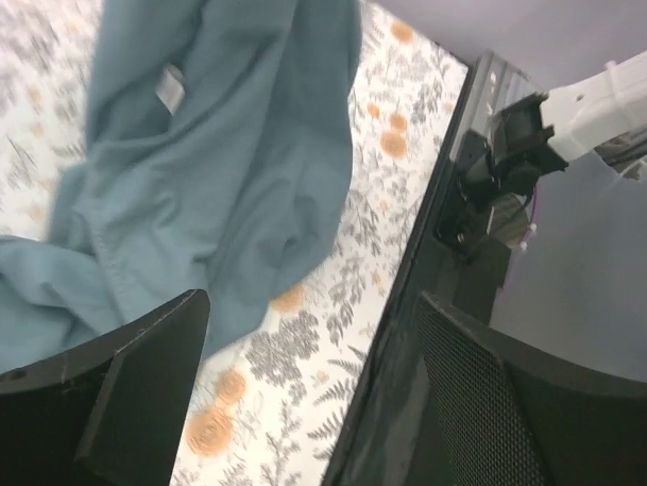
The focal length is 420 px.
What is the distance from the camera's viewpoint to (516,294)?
1.801 feet

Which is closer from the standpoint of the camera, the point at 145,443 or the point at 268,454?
the point at 145,443

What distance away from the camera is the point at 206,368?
0.376 meters

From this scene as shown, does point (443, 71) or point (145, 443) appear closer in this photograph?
point (145, 443)

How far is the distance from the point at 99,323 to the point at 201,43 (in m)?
0.225

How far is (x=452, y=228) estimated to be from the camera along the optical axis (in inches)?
21.18

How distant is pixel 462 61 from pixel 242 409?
26.25 inches

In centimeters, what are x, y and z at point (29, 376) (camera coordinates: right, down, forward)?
(-5.1, 2.3, 7.0)

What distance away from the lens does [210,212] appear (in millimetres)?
327

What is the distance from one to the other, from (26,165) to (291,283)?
0.276m

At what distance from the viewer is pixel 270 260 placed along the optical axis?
0.393 metres

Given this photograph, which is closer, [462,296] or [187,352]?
[187,352]

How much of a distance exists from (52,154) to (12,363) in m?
0.195

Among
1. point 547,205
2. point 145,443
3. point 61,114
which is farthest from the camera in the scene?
point 547,205

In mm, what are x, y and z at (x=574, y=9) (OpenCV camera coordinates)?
(367, -342, 619)

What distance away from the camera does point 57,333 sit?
1.117 feet

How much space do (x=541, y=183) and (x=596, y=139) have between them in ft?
0.792

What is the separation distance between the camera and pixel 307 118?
0.382 m

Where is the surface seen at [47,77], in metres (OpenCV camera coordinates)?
(-0.283, -0.170, 0.417)

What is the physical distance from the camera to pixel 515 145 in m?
0.455

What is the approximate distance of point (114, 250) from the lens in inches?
12.27

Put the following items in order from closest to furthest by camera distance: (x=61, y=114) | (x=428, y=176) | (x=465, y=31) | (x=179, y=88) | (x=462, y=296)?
(x=179, y=88) < (x=61, y=114) < (x=462, y=296) < (x=428, y=176) < (x=465, y=31)

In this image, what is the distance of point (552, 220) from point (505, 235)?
4.35 inches
